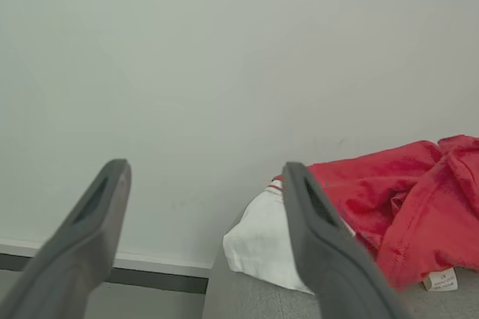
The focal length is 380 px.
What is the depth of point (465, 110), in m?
0.59
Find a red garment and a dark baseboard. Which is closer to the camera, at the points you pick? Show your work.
Red garment: pixel (459, 202), depth ≈ 32.6 cm
Dark baseboard: pixel (182, 283), depth ≈ 74.4 cm
Depths: 32.6 < 74.4
Closer to the camera: red garment
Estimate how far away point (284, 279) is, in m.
0.34
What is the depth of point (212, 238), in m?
0.70
